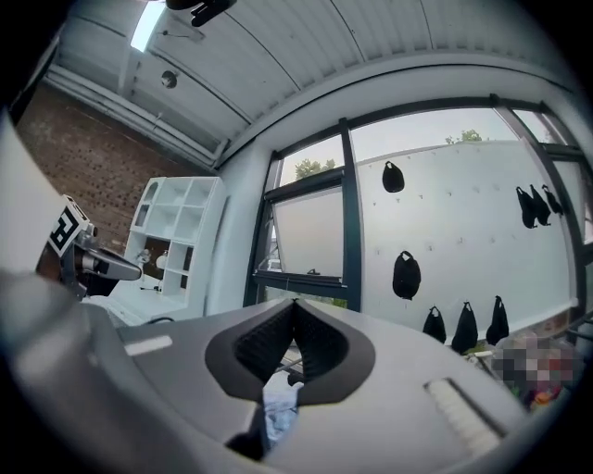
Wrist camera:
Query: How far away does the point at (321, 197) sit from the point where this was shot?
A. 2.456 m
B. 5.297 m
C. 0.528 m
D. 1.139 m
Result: D. 1.139 m
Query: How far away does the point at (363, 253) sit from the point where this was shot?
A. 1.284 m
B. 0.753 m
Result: B. 0.753 m
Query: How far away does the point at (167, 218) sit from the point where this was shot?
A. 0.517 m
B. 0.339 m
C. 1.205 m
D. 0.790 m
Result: C. 1.205 m
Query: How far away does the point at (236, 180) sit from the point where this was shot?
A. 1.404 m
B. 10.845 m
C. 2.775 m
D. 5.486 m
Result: A. 1.404 m
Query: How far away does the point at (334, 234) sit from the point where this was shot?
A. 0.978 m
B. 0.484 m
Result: A. 0.978 m
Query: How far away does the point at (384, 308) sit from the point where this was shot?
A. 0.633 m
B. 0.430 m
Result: A. 0.633 m
